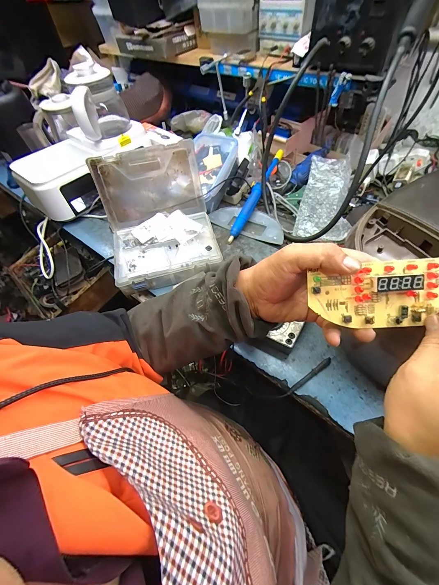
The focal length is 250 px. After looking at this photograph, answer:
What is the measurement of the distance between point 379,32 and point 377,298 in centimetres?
55.8

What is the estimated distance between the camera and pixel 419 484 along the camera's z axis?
0.175 meters

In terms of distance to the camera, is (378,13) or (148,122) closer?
(378,13)

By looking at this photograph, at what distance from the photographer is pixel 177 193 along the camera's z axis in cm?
62.0

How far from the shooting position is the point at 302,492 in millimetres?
501

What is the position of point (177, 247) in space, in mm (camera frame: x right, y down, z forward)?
(-96, -102, 563)

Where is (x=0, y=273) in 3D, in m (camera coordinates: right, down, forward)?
(-1.344, -0.115, 1.524)

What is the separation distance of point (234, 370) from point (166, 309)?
0.329 metres

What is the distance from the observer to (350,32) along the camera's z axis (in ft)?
1.580

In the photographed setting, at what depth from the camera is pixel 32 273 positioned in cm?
79.6

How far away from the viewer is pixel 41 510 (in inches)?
5.60

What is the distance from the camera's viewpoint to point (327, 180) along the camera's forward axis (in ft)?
1.801

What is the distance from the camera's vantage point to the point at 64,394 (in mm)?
220

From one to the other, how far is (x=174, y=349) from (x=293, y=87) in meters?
0.592

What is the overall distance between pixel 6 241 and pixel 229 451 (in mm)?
1883

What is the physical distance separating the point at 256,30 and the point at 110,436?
0.912 meters

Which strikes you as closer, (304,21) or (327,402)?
(327,402)

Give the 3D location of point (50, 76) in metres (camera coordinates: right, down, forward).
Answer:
(-0.607, -0.776, 0.893)

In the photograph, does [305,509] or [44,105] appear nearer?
[305,509]

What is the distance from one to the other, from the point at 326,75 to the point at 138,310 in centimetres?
64.9

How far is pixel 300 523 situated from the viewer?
0.467m

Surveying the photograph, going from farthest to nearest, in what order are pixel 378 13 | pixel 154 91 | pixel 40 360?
pixel 154 91 → pixel 378 13 → pixel 40 360

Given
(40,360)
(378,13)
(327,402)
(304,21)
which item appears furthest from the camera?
(304,21)
